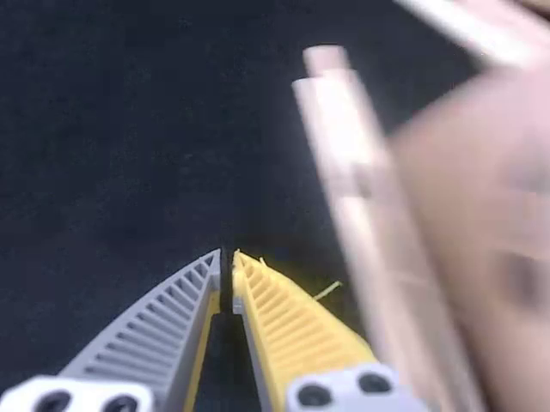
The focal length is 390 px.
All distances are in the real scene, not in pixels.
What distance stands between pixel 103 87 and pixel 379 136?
10.0cm

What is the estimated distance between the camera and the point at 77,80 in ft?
0.46

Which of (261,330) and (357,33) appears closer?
(261,330)

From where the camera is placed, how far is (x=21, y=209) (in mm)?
136

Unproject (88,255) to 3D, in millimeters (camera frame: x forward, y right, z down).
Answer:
(134, -60, 18)

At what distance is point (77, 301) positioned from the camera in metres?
0.13

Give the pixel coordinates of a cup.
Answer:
(481, 223)

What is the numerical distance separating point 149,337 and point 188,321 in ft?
0.03

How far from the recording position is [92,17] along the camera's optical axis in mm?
141

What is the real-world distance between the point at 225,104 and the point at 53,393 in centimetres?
10.1

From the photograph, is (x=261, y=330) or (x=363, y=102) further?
(x=363, y=102)

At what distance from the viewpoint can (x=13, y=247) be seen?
135 mm

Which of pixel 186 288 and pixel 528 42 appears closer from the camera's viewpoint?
pixel 186 288

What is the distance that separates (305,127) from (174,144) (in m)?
0.05

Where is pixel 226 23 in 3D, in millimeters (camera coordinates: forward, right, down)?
(141, -14, -64)

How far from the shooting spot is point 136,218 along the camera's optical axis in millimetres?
137

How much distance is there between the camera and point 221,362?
128 mm

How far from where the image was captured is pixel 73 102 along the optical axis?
0.14m
